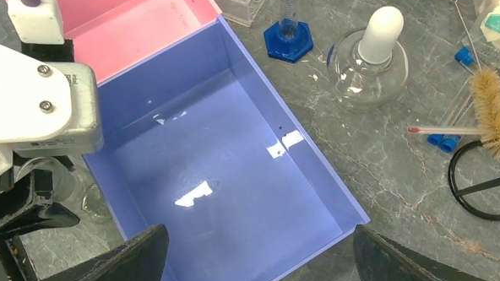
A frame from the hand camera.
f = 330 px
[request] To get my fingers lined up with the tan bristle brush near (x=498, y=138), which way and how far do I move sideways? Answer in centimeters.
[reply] 21.7 centimeters right.
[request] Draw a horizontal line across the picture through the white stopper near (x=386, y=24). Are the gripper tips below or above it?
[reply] Below.
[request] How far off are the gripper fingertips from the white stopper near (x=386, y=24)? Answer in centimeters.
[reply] 20.7 centimeters.
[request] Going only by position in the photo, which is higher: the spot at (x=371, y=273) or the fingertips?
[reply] The fingertips.
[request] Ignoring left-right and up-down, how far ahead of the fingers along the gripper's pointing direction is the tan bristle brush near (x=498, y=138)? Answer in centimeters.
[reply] 14.7 centimeters.
